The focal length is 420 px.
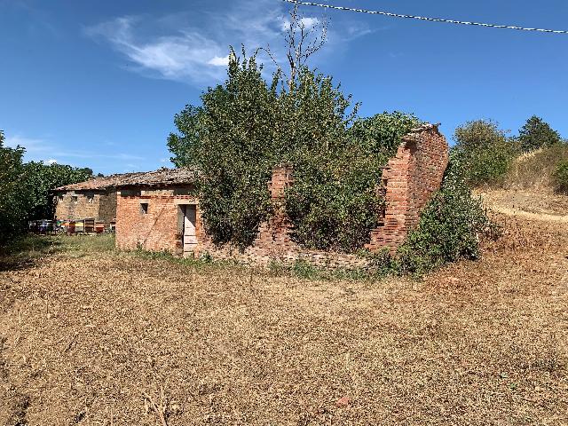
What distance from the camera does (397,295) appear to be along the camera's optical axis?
8375mm

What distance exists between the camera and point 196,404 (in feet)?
14.3

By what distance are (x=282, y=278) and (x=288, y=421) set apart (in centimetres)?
672

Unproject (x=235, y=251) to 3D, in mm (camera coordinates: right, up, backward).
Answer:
(-1536, -1226, -13398)

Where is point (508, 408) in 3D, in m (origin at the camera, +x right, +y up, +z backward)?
(2.18, -1.89, -4.08)

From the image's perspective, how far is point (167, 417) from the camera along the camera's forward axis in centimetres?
411

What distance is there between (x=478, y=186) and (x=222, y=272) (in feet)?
54.1

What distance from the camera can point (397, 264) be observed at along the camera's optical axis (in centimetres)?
1015

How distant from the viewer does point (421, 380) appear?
4730 millimetres

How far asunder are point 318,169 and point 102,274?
670 cm

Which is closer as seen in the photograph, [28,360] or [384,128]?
[28,360]

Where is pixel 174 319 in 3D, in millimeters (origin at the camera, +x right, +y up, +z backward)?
(-1897, -1835, -7301)

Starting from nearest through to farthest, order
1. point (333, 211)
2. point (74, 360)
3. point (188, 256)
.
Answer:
point (74, 360), point (333, 211), point (188, 256)

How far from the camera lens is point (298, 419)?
13.2 ft

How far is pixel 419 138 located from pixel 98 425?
9.24 m

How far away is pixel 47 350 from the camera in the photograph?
5895 mm

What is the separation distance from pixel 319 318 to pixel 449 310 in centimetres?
226

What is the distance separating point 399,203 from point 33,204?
3160cm

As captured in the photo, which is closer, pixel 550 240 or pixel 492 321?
pixel 492 321

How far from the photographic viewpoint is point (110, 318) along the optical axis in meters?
7.44

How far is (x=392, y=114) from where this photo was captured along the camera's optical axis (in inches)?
623

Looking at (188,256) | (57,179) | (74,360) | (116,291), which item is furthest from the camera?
(57,179)

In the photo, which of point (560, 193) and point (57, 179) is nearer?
point (560, 193)
